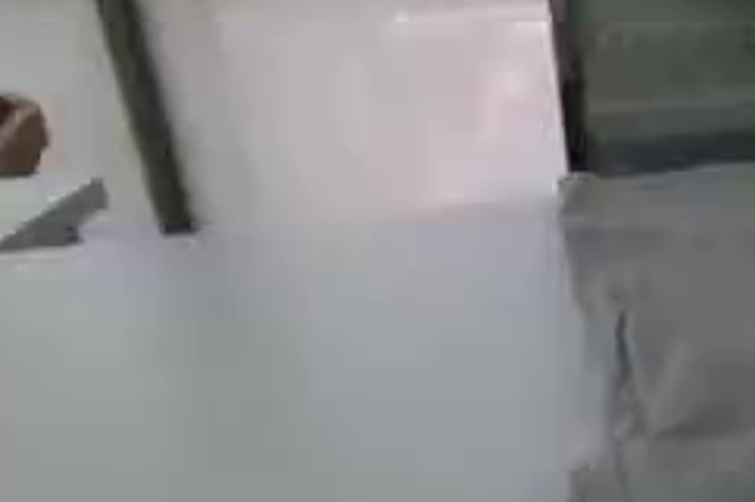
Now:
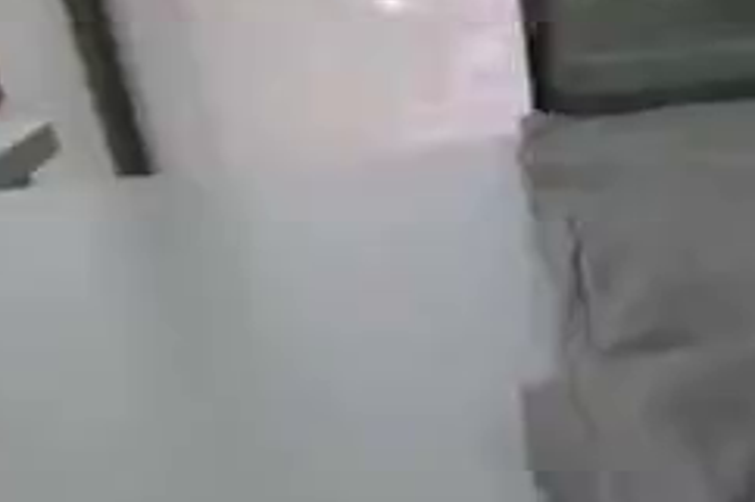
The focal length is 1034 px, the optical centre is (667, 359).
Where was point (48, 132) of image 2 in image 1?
[96, 187]
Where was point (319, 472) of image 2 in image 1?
out of view
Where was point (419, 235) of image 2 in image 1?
[461, 299]
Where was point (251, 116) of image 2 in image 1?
[287, 156]
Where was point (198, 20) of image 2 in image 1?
[237, 62]
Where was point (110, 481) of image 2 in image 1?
out of view
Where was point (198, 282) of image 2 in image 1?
[244, 346]
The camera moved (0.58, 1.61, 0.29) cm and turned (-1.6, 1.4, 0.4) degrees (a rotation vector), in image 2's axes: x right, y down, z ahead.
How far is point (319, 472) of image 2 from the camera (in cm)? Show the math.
In image 1: out of view, so can't triangulate
Estimated depth ≈ 29.5 cm
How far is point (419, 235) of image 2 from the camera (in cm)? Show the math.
In image 1: (461, 299)
Lens distortion: small
Without the rotation = (461, 299) rotated by (1.6, -1.4, -0.4) degrees = (434, 271)
Disparity in y = 271 - 235 = 36 px
Pixels from centre = 271 - 359 = -88 px
Depth = (focal length × move down - pixels from centre × move ahead) / disparity = (1034 × 1.61 - (-88) × 0.29) / 36 = (1664.74 - (-25.52)) / 36 = 1690.26 / 36 = 47.0 cm
